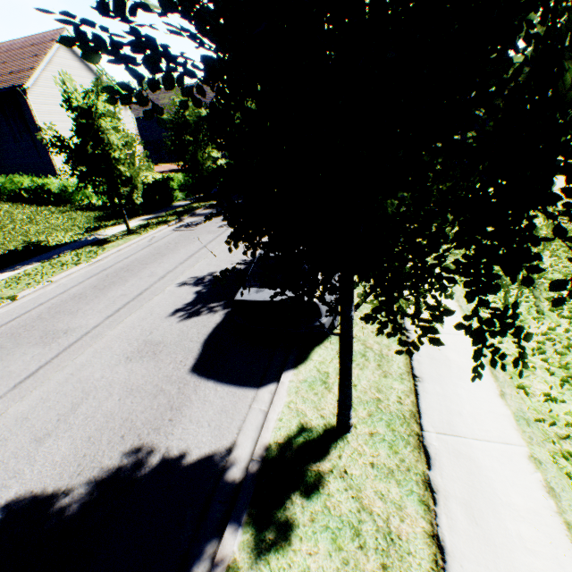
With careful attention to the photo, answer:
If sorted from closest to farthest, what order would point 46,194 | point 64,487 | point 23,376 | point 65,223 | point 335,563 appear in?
point 335,563, point 64,487, point 23,376, point 65,223, point 46,194

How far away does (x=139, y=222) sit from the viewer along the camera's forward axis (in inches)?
635

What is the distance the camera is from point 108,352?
235 inches

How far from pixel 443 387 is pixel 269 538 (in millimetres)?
3157

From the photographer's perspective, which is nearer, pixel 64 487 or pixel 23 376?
pixel 64 487

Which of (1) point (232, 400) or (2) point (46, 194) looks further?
(2) point (46, 194)

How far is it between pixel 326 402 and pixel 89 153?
12632mm

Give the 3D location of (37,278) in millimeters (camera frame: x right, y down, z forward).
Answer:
(-8356, -255, 9602)

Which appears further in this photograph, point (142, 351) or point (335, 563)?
point (142, 351)

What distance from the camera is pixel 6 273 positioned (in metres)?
10.4

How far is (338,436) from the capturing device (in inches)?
150

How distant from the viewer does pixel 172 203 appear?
2030cm

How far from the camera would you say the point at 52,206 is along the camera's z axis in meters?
18.9

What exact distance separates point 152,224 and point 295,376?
13546 millimetres

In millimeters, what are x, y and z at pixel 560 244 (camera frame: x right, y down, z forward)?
(7988, -1208, 8312)

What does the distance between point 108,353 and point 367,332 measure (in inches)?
211

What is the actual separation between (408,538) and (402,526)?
99mm

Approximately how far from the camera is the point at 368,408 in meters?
4.16

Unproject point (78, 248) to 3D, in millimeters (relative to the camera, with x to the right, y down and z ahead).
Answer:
(-9150, -1673, 12594)

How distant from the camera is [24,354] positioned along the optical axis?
6.16 m

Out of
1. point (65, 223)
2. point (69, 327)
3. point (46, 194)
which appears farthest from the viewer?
point (46, 194)

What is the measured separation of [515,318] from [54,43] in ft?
112

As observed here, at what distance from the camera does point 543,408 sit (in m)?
4.05
